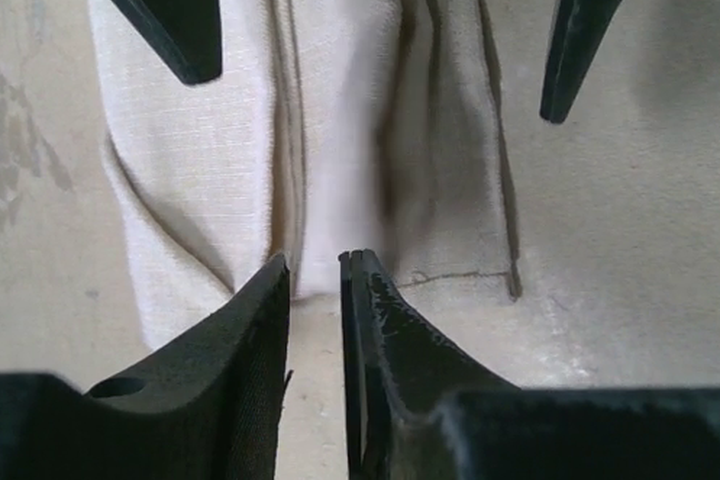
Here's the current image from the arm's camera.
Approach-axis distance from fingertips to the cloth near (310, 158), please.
5.7 centimeters.
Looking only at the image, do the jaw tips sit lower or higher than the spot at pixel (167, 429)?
Higher.
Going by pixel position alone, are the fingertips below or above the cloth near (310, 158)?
Below.
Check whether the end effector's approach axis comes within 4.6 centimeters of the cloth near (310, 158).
Yep.
